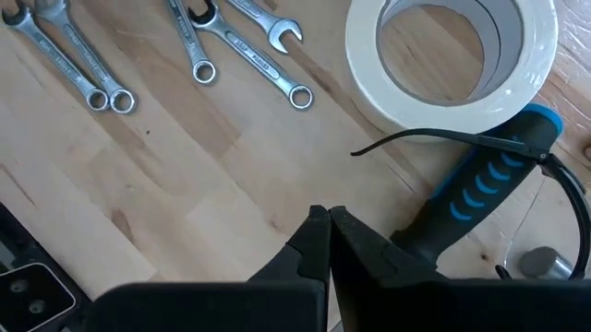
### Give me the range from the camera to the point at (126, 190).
21.8 centimetres

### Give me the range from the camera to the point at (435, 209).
17.8 centimetres

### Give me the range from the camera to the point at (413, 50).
20.4 centimetres

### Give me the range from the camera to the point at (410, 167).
20.3 centimetres

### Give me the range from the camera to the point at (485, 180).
16.8 centimetres

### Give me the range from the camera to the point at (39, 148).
22.3 centimetres

